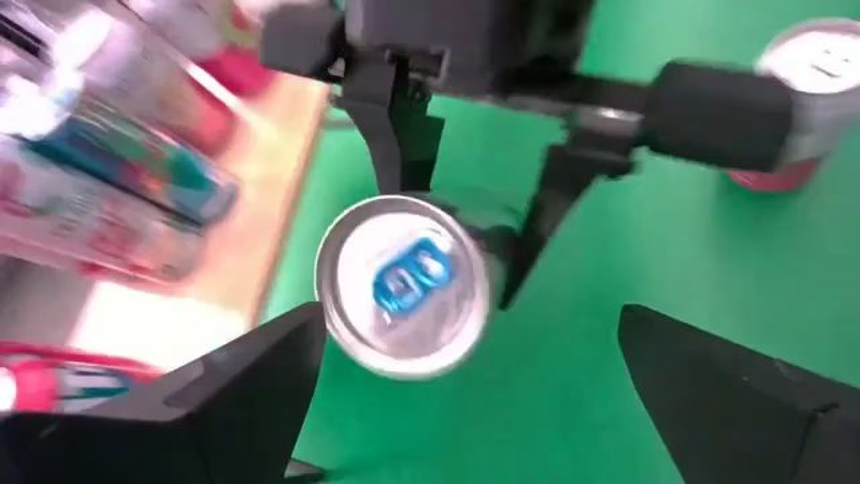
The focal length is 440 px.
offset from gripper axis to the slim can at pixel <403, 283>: Left 1.9 cm; up 0.1 cm.
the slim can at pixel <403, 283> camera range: 12.9 cm.
